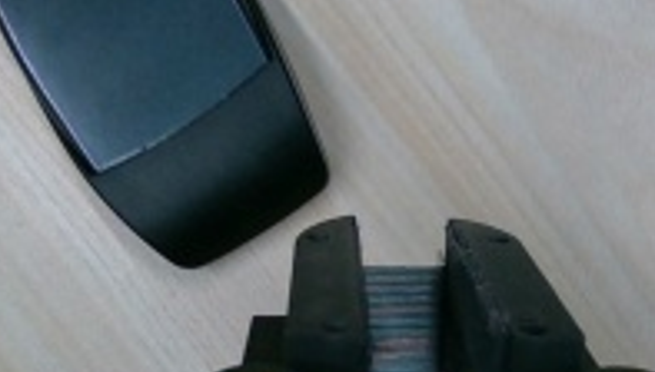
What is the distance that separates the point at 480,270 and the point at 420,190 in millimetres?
73

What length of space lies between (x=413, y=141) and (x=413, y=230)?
0.020 m

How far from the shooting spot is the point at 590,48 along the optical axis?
15.7 cm

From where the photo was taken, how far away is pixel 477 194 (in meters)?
0.158

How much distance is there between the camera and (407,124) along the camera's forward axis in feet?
0.525

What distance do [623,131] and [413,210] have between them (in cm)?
4.8

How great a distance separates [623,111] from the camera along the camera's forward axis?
0.511ft

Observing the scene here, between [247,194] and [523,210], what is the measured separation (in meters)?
0.060

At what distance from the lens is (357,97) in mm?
161

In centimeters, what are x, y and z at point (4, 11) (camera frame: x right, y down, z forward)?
(-6.7, -3.6, 15.4)

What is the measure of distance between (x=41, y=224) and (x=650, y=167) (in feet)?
0.447

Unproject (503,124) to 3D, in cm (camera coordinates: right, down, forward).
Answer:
(3.8, -1.3, 15.8)

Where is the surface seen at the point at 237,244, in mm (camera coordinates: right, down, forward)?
(-19, 13, 158)

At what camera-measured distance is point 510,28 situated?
15.9 cm

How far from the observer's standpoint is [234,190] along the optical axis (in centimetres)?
15.1

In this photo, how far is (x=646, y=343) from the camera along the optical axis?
0.152m

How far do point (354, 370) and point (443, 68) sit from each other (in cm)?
9.9

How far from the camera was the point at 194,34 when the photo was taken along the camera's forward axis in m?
0.149
